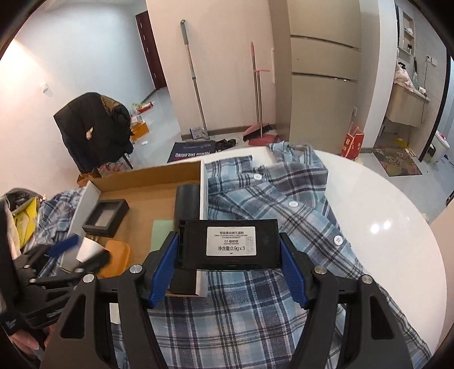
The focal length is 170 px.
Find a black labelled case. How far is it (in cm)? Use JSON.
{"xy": [230, 241], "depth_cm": 10.4}
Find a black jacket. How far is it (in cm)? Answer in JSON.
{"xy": [94, 128], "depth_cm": 98.7}
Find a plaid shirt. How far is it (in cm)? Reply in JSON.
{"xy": [284, 204], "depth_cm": 22.2}
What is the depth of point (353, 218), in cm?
20.6
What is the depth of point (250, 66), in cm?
115.3
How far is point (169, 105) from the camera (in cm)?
255.7
